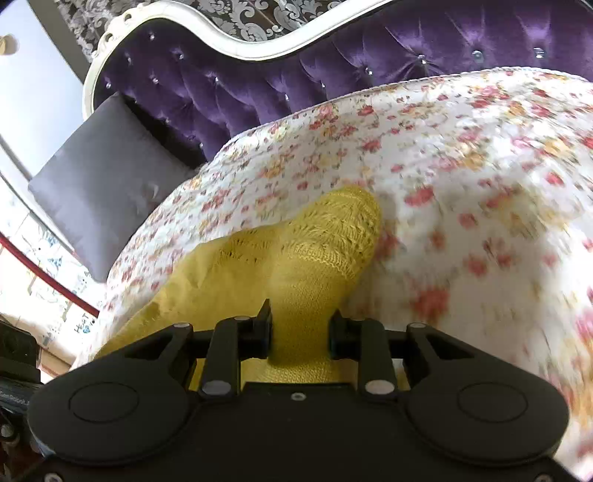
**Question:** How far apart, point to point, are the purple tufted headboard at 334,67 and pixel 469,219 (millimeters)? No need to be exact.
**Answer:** 379 mm

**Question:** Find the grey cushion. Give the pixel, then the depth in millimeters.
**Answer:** 100,178, 511 mm

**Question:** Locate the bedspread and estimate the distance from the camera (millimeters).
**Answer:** 463,167, 198 mm

